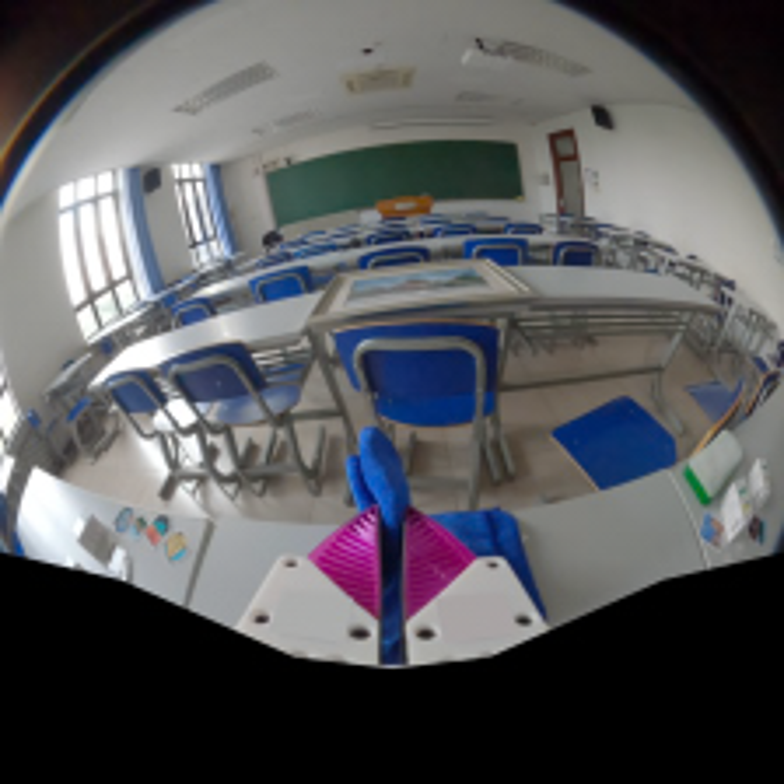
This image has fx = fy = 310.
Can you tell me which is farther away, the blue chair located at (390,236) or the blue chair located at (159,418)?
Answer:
the blue chair located at (390,236)
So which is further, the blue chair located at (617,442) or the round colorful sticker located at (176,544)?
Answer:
the blue chair
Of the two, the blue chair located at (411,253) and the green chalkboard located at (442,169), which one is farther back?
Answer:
the green chalkboard
